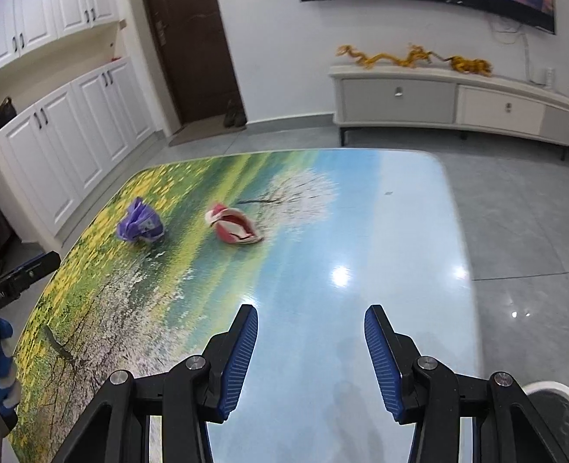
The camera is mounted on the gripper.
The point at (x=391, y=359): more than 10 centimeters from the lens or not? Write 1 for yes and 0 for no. 0
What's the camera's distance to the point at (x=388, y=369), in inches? About 3.0 inches
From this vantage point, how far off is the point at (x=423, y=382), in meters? About 0.064 meters
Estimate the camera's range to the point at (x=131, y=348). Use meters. About 0.209 meters
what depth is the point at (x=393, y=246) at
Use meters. About 0.230 meters
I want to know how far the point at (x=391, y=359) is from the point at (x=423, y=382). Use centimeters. About 1.4 centimeters
